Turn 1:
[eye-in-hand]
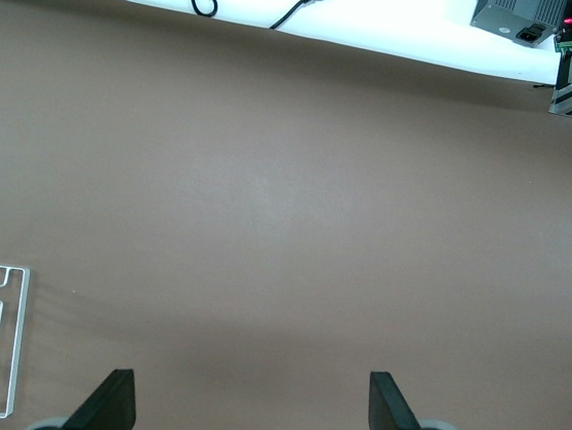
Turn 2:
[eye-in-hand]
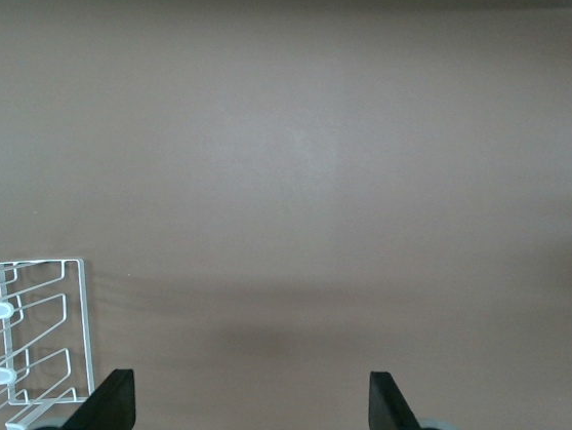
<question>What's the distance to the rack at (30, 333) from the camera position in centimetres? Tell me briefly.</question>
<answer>61.2 centimetres or so.</answer>
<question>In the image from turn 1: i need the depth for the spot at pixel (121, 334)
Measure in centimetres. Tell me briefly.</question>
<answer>Around 60.4 centimetres.</answer>
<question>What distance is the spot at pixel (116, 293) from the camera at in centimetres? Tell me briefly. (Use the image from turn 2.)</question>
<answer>Roughly 60.8 centimetres.</answer>
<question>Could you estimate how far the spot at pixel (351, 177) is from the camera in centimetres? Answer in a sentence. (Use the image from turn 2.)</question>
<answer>That's 59.6 centimetres.</answer>
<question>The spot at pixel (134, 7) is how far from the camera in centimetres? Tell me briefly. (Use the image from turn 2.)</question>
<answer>Maybe 58.9 centimetres.</answer>
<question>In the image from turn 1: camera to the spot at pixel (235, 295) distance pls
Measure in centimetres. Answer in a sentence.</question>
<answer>I'd estimate 61.6 centimetres.</answer>
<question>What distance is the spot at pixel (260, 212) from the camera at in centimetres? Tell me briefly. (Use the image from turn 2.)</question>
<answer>Around 60.0 centimetres.</answer>
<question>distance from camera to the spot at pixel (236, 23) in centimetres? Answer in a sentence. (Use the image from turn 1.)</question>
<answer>The spot at pixel (236, 23) sits about 64.2 centimetres away.</answer>
